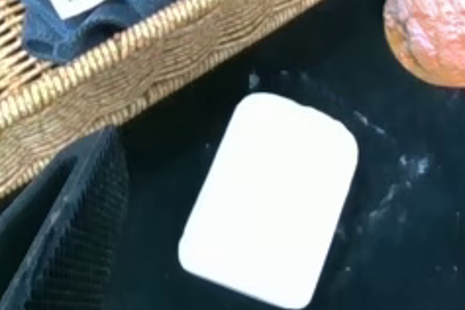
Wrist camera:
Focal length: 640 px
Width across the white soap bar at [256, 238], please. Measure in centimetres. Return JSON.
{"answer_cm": 6}
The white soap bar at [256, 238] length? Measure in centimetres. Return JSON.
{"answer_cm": 8}
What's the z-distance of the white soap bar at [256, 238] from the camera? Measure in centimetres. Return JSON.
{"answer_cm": 26}
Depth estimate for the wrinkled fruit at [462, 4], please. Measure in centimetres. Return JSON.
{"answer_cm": 28}
